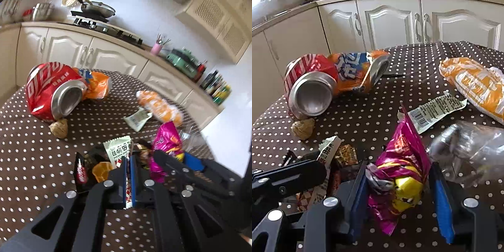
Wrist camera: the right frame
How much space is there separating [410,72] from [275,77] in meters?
1.126

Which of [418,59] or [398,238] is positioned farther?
[418,59]

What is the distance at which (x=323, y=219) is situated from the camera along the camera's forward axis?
0.070 meters

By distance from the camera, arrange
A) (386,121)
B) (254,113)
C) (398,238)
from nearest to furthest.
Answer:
(398,238) → (386,121) → (254,113)

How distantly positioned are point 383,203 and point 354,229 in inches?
1.55

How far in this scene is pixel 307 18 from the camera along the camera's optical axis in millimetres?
1098

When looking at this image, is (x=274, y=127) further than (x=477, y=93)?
Yes

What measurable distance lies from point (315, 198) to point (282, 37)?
4.039ft

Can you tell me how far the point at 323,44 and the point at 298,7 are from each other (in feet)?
1.177

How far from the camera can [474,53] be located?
0.280 metres

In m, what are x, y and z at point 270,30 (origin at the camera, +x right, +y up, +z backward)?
(-0.691, 0.579, -0.936)

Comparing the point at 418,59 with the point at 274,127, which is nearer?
the point at 274,127

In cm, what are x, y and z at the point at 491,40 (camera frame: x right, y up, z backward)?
(44.5, 34.3, -60.5)

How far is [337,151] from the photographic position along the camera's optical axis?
18.3cm

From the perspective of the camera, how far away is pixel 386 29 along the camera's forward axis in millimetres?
913

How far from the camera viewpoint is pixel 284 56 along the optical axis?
1.089 m

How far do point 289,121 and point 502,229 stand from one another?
0.874 ft

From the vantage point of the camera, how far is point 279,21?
960 mm

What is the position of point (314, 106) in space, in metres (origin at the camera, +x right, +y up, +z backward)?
(-0.080, 0.023, -0.228)

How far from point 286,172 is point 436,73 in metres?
0.233

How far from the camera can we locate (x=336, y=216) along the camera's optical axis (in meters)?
0.076

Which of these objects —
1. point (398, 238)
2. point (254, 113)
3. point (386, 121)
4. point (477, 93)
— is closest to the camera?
point (398, 238)

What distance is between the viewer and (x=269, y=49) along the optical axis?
0.988 meters
